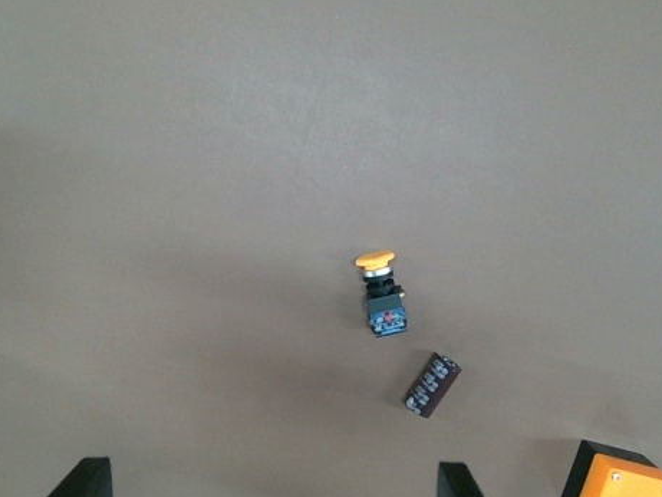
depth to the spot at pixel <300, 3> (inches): 21
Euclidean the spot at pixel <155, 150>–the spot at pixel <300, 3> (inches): 8
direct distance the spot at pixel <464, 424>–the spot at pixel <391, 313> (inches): 6
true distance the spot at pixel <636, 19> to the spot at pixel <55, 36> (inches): 22
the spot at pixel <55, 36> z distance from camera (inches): 21
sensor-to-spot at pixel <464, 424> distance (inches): 23
